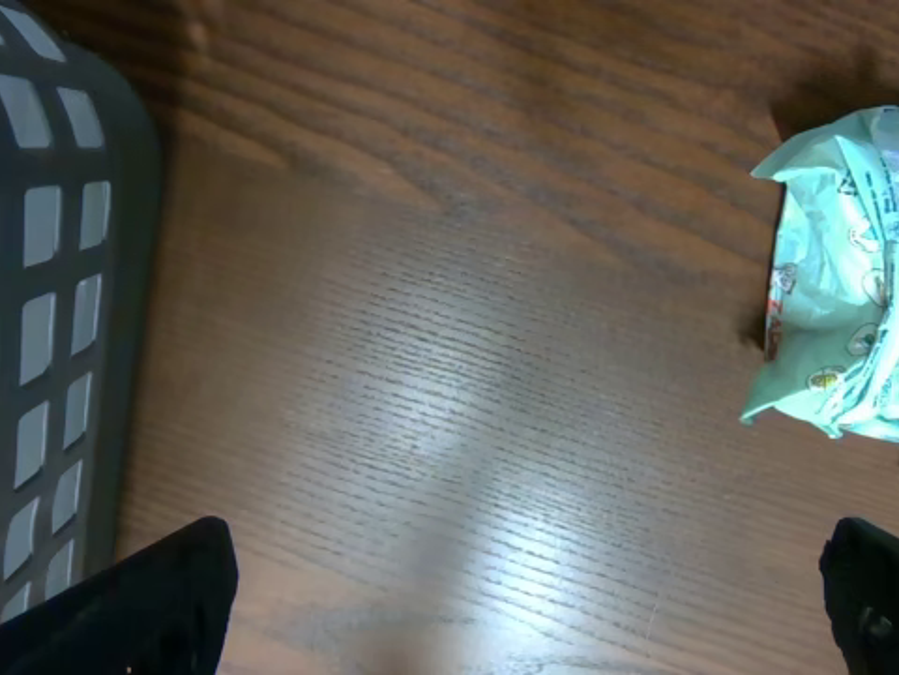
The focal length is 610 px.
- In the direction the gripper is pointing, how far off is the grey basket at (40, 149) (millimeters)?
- About 94 millimeters.
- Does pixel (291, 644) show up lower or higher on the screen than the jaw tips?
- Pixel (291, 644) is lower in the frame.
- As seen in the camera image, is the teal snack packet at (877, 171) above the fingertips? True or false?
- True.
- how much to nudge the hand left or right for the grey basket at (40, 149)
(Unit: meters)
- From here, 0.128 meters to the left.
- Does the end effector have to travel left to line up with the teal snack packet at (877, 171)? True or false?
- False.
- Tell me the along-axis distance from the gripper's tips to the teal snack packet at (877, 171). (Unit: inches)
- Roughly 4.5 inches.
